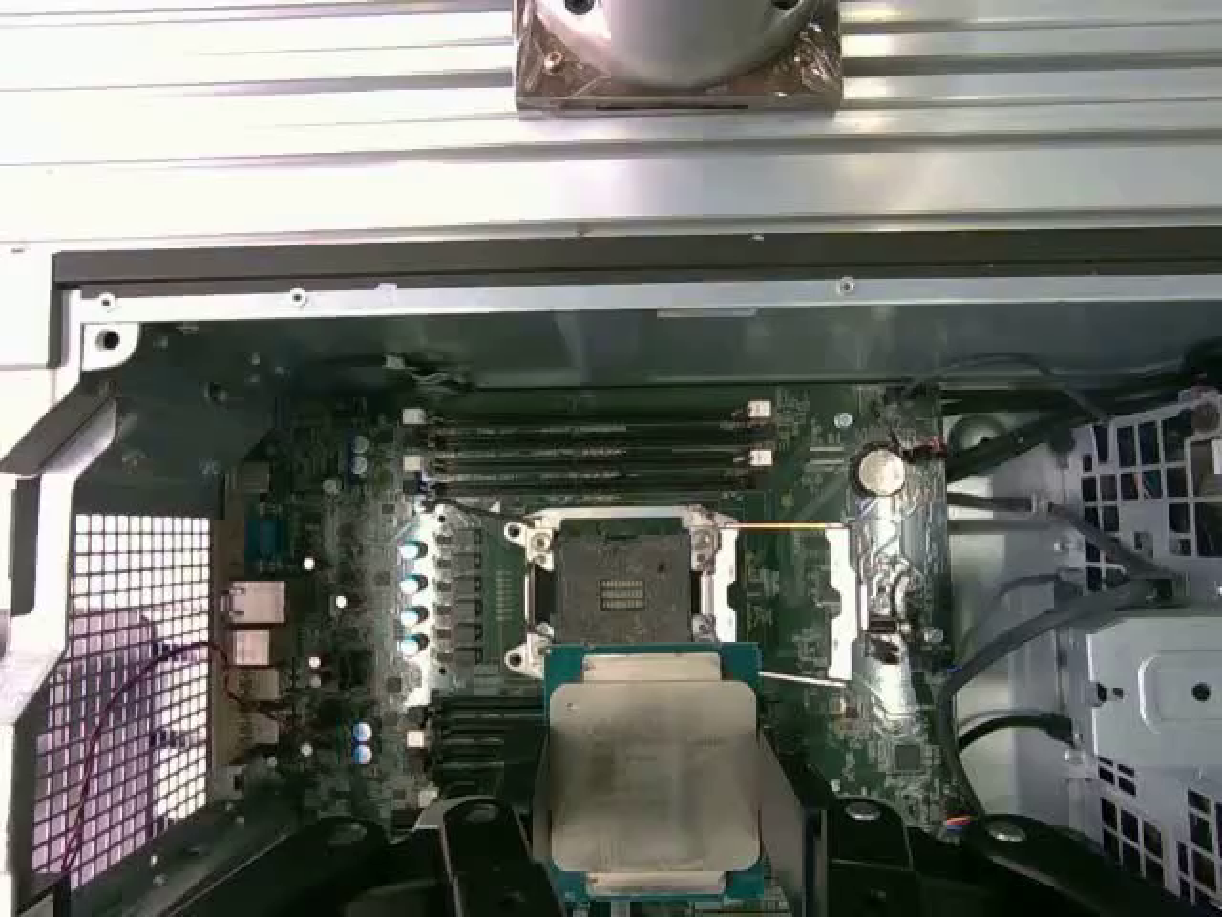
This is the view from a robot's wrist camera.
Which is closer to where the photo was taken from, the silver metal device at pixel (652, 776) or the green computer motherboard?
It's the silver metal device.

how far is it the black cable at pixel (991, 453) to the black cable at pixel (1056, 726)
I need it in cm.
About 12.2 centimetres, straight-line.

